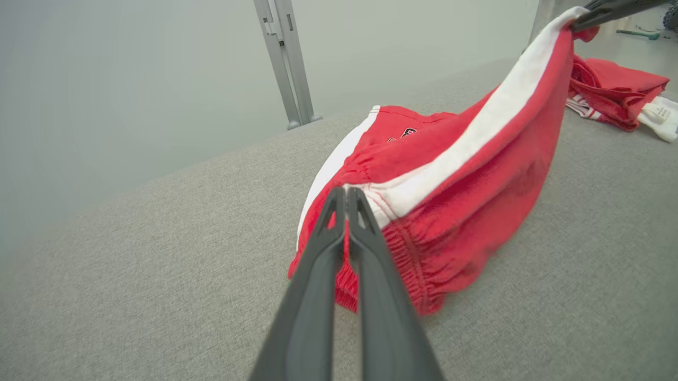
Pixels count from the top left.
Q1. How far is the spot at pixel (442, 166) from the spot at pixel (219, 255)? In inches, please. Roughly is fine.
A1. 9 inches.

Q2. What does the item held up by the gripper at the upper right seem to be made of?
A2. It seems to be made of fabric.

Q3. Let me know the depth of the garment near (455, 174). In inches, please. Roughly is fine.
A3. 5 inches.

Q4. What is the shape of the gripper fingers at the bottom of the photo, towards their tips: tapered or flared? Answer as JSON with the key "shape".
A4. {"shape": "tapered"}

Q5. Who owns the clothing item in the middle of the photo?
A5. The photo can't show who owns it, so I can't tell.

